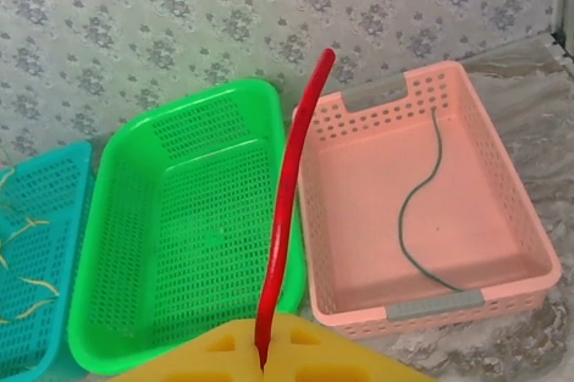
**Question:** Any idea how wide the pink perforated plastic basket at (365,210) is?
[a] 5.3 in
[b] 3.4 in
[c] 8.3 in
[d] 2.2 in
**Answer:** c

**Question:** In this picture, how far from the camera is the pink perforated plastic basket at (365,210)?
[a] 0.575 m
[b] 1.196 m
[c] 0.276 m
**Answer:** a

